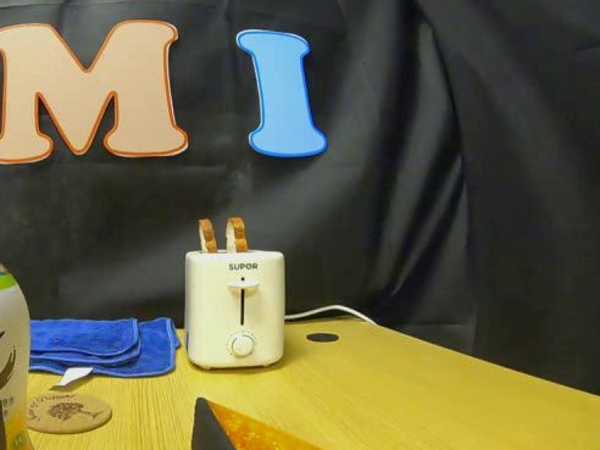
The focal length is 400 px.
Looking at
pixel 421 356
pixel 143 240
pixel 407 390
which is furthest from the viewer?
pixel 143 240

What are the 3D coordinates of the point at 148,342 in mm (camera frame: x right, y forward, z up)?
(-222, 545, -207)

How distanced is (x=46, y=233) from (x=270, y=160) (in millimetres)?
468

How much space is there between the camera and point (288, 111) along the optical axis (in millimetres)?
780

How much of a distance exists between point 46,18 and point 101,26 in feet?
0.425

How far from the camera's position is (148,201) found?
688 mm

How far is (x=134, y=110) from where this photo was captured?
670 mm

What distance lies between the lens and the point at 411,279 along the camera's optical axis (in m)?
0.873

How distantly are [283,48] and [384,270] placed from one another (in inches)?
22.40

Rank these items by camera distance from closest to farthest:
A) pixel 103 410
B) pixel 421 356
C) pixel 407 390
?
1. pixel 103 410
2. pixel 407 390
3. pixel 421 356

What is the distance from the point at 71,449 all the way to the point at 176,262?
0.503 metres

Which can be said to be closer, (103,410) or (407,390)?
(103,410)

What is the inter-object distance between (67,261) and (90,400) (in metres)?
0.404

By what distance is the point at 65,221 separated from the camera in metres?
0.630

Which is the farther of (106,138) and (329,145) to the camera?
(329,145)

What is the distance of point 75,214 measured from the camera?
63.7 centimetres

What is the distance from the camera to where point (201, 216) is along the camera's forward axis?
28.55 inches

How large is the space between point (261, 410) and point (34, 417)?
0.228 m

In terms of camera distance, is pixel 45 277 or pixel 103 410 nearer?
pixel 103 410

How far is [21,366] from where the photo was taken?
0.136 meters

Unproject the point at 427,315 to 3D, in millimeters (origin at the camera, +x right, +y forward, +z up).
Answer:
(319, 872, -220)

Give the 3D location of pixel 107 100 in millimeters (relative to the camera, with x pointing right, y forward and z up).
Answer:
(-347, 652, 281)

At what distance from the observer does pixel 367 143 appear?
0.839m
